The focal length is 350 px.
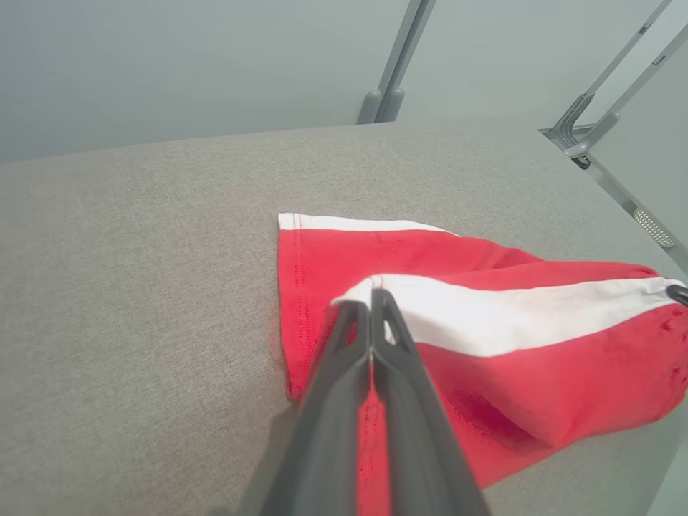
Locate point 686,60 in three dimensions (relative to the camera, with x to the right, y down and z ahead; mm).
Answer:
(1057, -613, 947)

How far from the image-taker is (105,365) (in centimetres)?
20.9

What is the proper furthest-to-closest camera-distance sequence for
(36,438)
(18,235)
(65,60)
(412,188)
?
(65,60) > (412,188) > (18,235) > (36,438)

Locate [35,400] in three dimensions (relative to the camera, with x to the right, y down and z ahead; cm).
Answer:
(-16.0, 7.4, 19.1)

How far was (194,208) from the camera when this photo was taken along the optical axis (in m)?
0.29

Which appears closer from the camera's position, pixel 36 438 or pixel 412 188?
pixel 36 438

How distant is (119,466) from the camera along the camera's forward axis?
0.18 metres

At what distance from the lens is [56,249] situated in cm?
24.1

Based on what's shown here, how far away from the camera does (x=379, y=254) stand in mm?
285

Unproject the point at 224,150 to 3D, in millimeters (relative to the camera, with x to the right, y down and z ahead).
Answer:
(-113, -102, 343)

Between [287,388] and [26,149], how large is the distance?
0.56 metres

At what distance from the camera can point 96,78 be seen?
19.09 inches

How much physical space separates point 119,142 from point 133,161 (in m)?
0.34

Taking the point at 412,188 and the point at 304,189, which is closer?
the point at 304,189

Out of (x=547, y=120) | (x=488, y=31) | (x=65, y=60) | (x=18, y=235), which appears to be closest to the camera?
(x=18, y=235)

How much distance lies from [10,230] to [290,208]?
7.45 inches

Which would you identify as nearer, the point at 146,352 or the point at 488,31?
the point at 146,352

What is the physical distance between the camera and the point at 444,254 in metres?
0.30

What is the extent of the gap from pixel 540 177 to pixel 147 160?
501 mm

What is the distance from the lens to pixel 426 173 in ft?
1.35

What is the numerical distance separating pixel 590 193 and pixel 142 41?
68.9cm

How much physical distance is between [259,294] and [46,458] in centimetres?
13.7

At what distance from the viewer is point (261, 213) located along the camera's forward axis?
0.30 m
